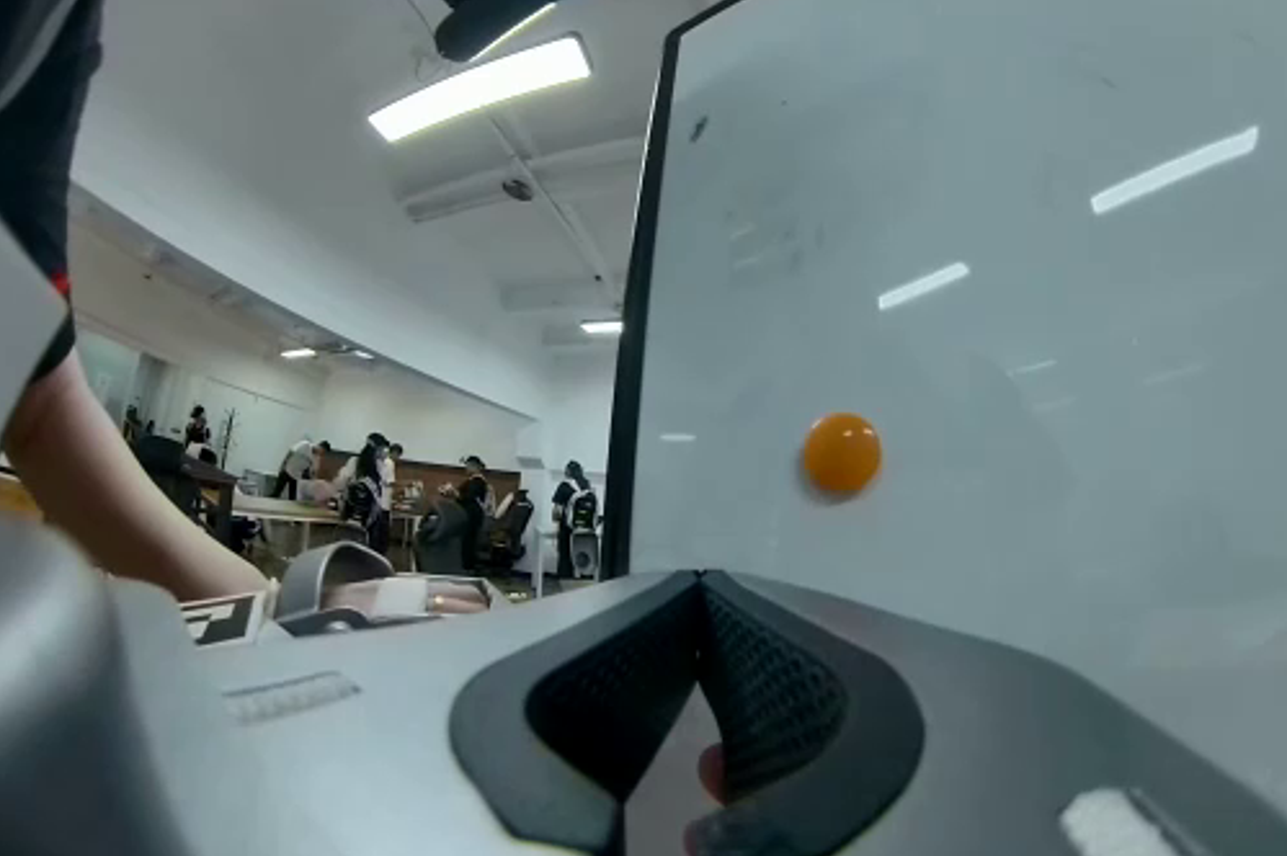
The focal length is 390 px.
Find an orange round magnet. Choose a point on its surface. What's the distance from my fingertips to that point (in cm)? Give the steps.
Where the fingertips would meet: pixel (674, 567), depth ≈ 10.7 cm
Orange round magnet: pixel (844, 455), depth ≈ 15.1 cm
Forward = object depth - fingertip depth = 15.1 - 10.7 = 4.4 cm
Right of the fingertips ≈ 6.6 cm
Down from the fingertips ≈ -2.4 cm
Total distance = sqrt(forward^2 + right^2 + down^2) = sqrt(4.4^2 + 6.6^2 + (-2.4)^2) = 8.3 cm
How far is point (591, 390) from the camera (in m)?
4.776
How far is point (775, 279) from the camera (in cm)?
19.4
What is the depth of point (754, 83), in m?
0.247
